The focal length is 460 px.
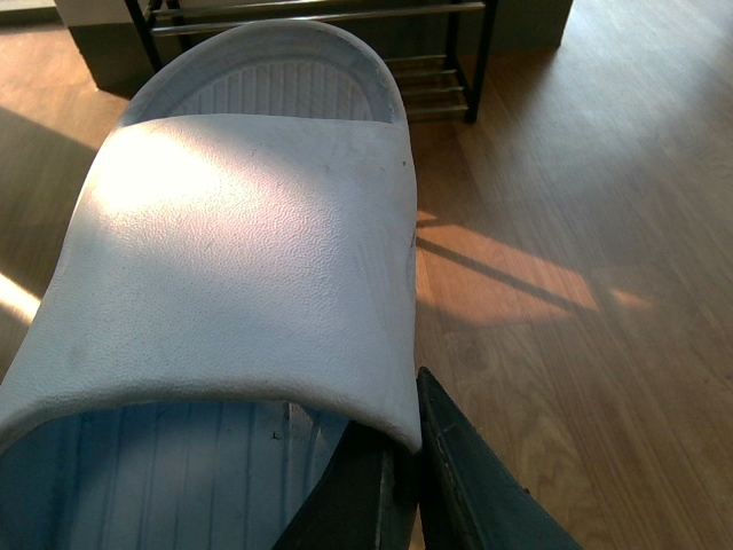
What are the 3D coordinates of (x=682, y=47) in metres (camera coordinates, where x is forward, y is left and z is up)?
(1.011, -0.705, 0.521)

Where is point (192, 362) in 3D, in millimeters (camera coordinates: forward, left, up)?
(68, 26, -12)

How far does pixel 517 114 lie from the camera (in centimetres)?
83.3

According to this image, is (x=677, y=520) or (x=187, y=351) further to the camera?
(x=677, y=520)

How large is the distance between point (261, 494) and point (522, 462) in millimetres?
425

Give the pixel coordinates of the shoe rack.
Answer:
(447,69)

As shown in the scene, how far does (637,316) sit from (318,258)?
600 millimetres

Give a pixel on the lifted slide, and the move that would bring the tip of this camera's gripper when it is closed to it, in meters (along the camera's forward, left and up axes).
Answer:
(242,253), offset (-0.020, 0.030, 0.027)

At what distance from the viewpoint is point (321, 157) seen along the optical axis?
97 mm

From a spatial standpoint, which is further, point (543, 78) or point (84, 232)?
point (543, 78)

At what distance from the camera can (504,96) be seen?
87.4 centimetres

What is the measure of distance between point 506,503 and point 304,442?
0.057 meters

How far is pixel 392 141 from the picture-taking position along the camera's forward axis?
11.1 centimetres

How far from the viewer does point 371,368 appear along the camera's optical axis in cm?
7.4

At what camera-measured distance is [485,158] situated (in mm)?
750

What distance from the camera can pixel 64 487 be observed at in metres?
0.095

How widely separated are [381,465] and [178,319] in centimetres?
3.9

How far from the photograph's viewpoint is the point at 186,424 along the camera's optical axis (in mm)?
110

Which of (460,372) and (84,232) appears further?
(460,372)
